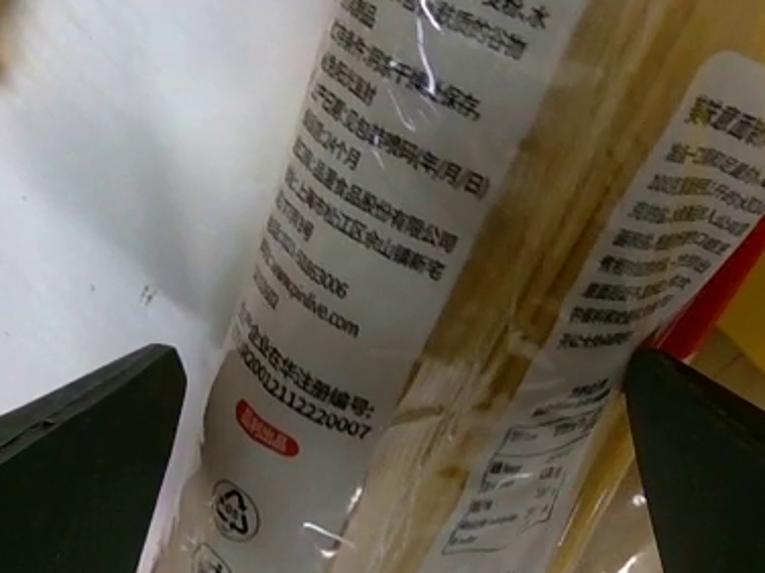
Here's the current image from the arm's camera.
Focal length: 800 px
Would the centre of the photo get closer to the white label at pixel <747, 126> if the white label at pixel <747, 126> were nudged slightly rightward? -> no
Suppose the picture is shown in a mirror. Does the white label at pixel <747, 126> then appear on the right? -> no
